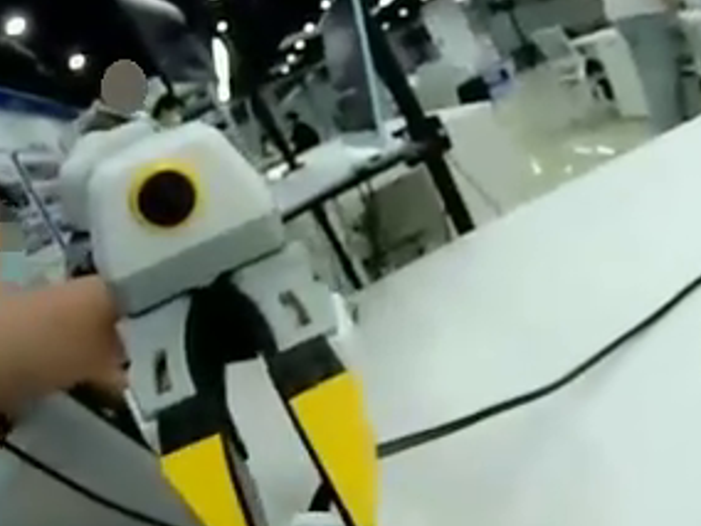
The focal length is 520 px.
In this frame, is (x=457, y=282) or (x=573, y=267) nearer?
(x=573, y=267)

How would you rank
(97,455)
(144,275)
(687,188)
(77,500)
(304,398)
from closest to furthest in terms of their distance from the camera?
(304,398)
(144,275)
(77,500)
(97,455)
(687,188)

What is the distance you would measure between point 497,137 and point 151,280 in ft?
7.35

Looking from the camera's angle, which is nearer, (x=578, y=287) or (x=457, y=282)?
(x=578, y=287)

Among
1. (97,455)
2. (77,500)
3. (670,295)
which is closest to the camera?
(77,500)

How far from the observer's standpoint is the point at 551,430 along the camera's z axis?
300 millimetres

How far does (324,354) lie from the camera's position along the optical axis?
0.17 meters

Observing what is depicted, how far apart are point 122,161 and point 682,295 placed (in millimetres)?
398

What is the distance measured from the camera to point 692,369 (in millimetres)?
284

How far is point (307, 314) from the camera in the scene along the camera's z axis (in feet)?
0.61

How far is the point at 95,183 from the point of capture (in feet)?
0.60

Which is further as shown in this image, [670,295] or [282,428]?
[282,428]

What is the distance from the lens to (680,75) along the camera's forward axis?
313.9 centimetres

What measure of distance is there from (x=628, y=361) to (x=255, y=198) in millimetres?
274

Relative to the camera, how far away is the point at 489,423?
1.095ft

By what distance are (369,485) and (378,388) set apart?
0.32 metres

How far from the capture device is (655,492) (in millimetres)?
219

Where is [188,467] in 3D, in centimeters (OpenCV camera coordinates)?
(-4.7, 5.9, 13.8)

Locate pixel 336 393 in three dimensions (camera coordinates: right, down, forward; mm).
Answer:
(-4, 39, 151)

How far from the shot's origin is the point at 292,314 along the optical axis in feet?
0.62

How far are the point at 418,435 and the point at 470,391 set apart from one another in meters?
0.05

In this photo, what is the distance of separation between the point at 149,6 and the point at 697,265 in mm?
1341

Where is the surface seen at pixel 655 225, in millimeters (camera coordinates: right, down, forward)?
(319, -48, 481)
